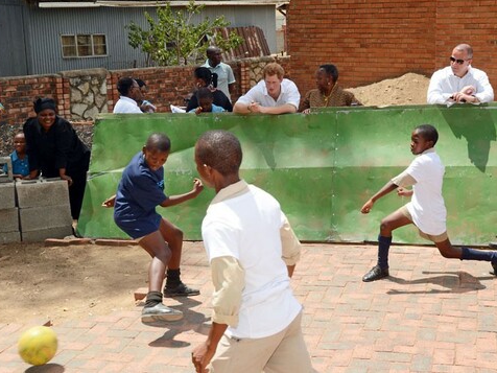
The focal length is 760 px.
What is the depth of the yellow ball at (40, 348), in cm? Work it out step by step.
Edge pixels: (17, 345), (58, 345)
Actual span ≈ 28.0 cm
Apparent span = 58 - 17 = 41 px
Depth = focal length × actual span / apparent span = 760 × 28.0 / 41 = 519.0 cm
